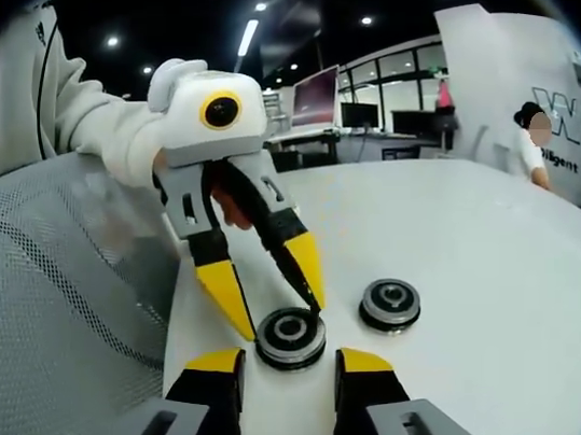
Which is closer to where the photo was taken from, point (344, 138) or point (194, 336)?
point (194, 336)
Which is closer to where the photo was taken from, point (215, 374) or point (415, 206)?
point (215, 374)
Which is closer to where the photo was taken from, point (304, 93) or point (373, 235)?
point (373, 235)
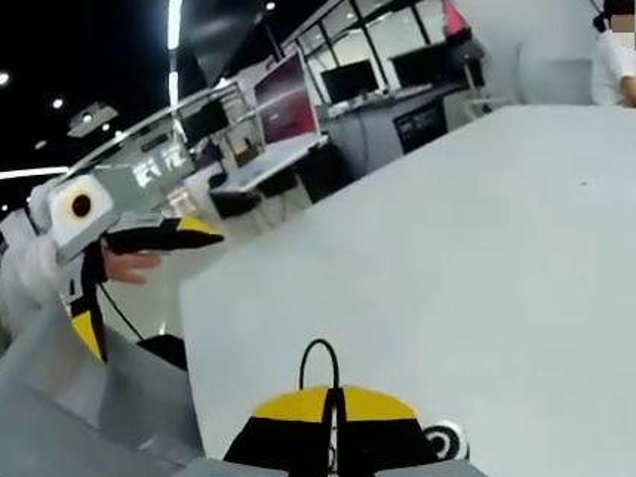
Which is closer to where the photo was taken from, point (426, 214) or point (310, 215)?
point (426, 214)
Which is closer to where the photo was taken from, point (160, 123) or point (380, 71)?
point (380, 71)
Which is closer to where the photo was taken from, point (525, 31) or point (68, 297)?
point (68, 297)
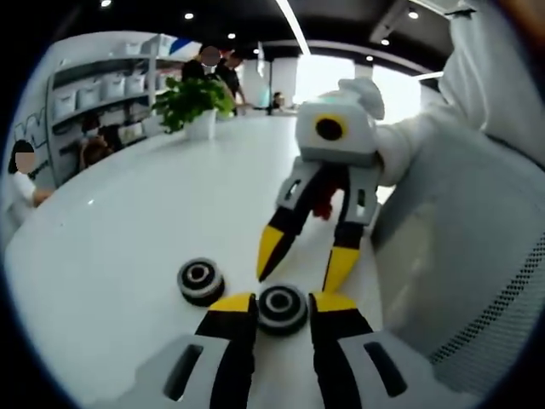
Which is closer to where the photo was taken from, point (302, 85) or point (208, 305)?
point (208, 305)
Which is closer to where the photo was taken from, point (396, 215) or point (285, 81)?
point (396, 215)
Which is closer to where the photo was taken from, point (350, 126) or point (365, 279)?
point (350, 126)
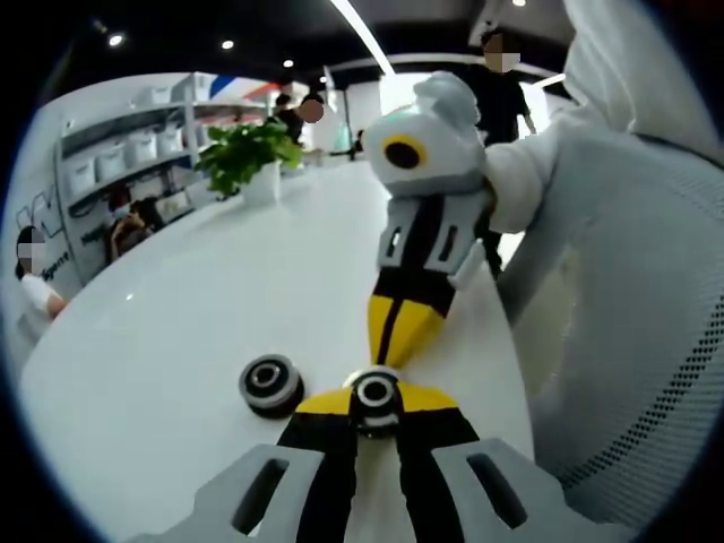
Which is closer to where the photo was taken from, point (345, 198) or point (421, 119)?
point (421, 119)
Which is closer to where the photo was taken from, point (208, 108) or point (251, 250)?
point (251, 250)
Which is closer to where the photo was taken from, point (263, 216) or point (319, 221)?
point (319, 221)
